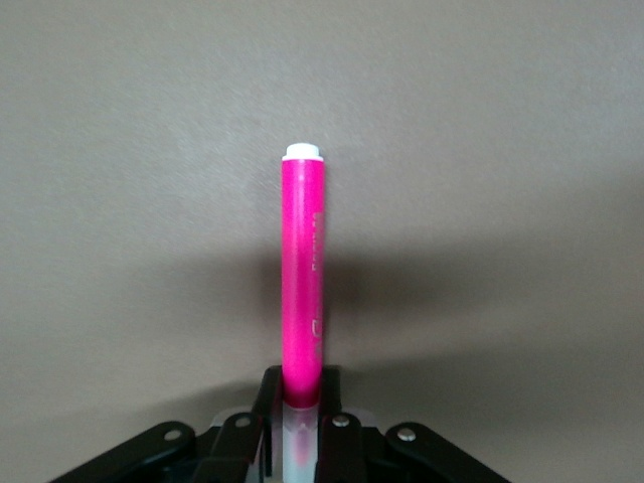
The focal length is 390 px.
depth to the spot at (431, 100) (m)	0.15
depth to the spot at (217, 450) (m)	0.10
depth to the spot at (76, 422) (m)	0.16
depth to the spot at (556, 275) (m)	0.15
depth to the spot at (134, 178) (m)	0.15
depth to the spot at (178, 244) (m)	0.15
